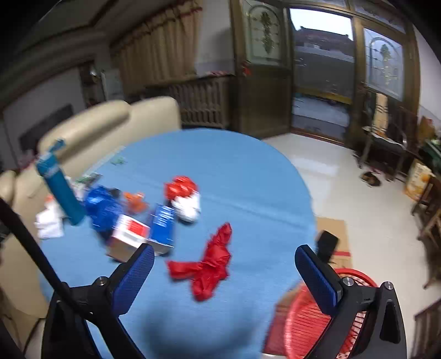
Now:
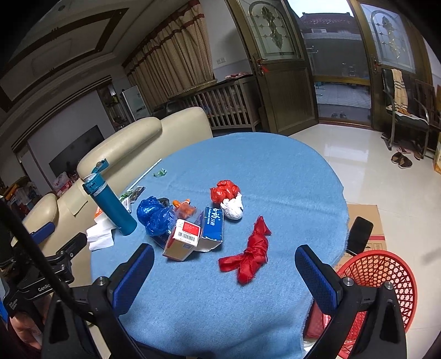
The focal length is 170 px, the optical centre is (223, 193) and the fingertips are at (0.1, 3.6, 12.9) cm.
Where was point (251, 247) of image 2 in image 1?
[211, 257]
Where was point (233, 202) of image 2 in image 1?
[187, 201]
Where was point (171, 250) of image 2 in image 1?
[114, 249]
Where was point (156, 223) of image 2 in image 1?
[102, 217]
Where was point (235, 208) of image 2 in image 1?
[188, 208]
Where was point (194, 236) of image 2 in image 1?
[139, 237]
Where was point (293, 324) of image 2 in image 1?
[249, 344]
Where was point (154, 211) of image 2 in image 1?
[102, 203]
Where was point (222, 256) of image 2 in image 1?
[174, 263]
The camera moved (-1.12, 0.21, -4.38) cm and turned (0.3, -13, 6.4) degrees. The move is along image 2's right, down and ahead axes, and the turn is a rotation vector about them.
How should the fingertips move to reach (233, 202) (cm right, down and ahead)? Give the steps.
Match in image 1: (187, 201)
Lens distortion: small
Corrected for the turn = (187, 201) rotated by (-0.3, 13, -6.4) degrees = (227, 203)
Parallax in x = 227 - 233 = -6 px, too small to triangulate
Estimated depth ~ 39.0 cm
Right of the camera ~ 2.3 cm
Down from the camera ~ 1.9 cm
From the fingertips = (right, down, depth) - fingertips = (2.3, 1.9, 39.0) - (0.1, 3.6, 12.9) = (2.2, -1.7, 26.1) cm
If I closed now, would that point be between the fingertips? no
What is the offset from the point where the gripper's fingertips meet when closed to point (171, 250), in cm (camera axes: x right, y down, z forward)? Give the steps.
Match in image 1: (114, 249)
Lens distortion: too large to triangulate
Estimated depth ~ 30.3 cm
Right of the camera ~ -9.9 cm
Down from the camera ~ 10.8 cm
From the fingertips = (right, down, depth) - fingertips = (-9.9, 10.8, 30.3) - (0.1, 3.6, 12.9) = (-10.0, 7.2, 17.4) cm
If I closed now, would that point be between the fingertips? no
